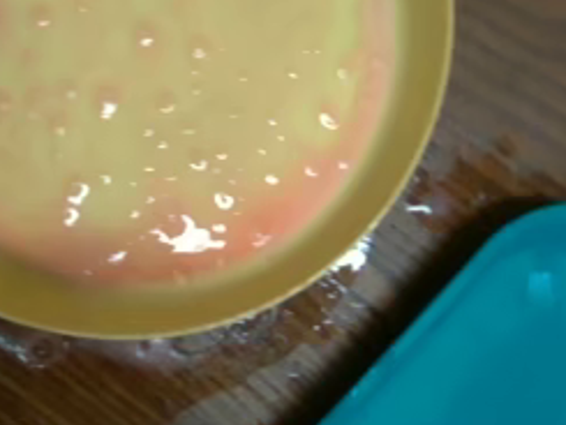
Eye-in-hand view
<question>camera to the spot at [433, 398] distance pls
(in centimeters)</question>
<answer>24.7</answer>
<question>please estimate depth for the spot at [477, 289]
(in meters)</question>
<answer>0.251</answer>
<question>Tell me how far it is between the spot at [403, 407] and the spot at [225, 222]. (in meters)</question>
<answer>0.085</answer>
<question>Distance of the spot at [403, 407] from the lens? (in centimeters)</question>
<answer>24.5</answer>
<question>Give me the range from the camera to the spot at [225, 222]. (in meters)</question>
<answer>0.227</answer>
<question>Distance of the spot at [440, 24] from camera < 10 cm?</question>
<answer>nope</answer>
